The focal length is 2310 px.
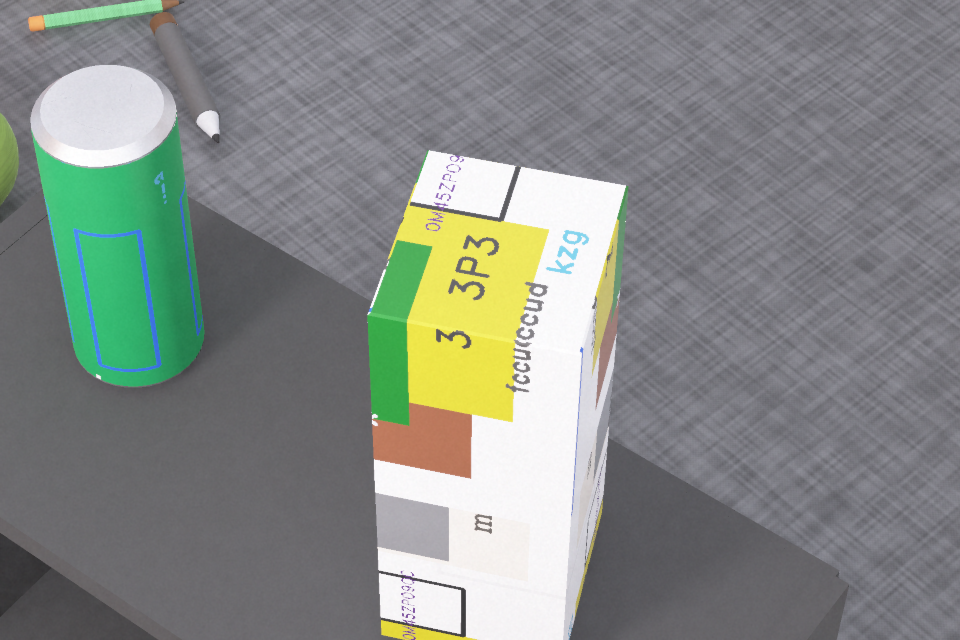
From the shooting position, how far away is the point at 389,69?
4.553 feet

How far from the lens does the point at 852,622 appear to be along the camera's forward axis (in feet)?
3.718

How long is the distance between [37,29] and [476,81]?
0.270 metres

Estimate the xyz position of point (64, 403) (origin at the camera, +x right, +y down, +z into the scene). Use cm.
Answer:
(-16.6, 3.3, 92.3)

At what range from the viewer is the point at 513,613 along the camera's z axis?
82.1 centimetres

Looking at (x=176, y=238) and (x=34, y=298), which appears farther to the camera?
(x=34, y=298)

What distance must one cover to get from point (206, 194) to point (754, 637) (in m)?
0.564

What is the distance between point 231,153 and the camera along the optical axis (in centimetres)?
134.0

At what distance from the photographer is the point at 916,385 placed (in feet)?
4.040

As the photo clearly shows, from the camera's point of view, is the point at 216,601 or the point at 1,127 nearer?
the point at 216,601

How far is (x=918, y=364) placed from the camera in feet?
4.071

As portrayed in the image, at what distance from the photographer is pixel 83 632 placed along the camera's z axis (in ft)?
3.646

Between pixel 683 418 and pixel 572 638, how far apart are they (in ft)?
1.232

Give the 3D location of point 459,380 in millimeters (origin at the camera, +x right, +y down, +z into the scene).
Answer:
(-6, 19, 729)

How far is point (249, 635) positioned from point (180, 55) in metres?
0.594

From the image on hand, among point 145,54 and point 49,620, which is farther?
point 145,54

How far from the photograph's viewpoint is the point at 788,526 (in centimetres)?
117.1
